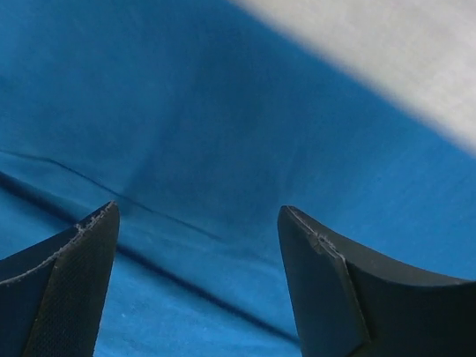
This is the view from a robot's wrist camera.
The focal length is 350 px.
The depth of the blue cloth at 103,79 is 5.8 inches.
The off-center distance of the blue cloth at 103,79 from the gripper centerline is 1.6 inches left.
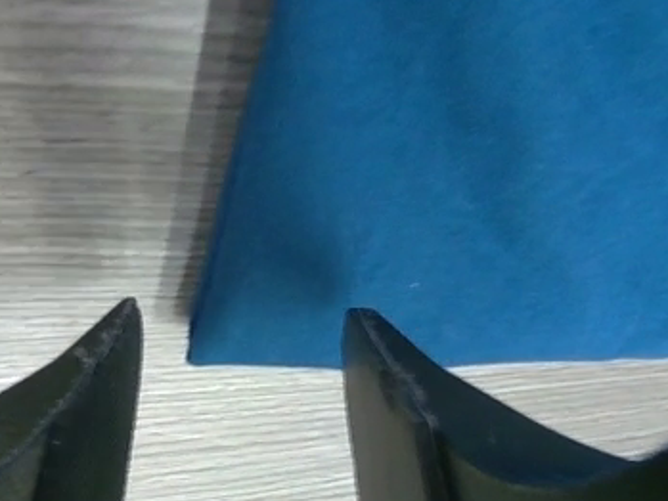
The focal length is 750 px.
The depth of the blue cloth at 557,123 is 6.5 inches.
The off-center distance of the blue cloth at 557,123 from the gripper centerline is 2.7 inches right.
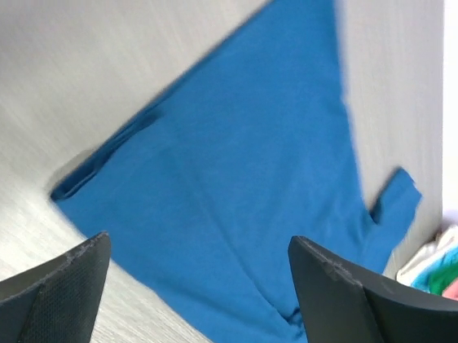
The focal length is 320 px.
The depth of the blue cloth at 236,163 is 13.0 inches.
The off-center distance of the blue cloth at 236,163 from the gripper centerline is 1.3 inches right.
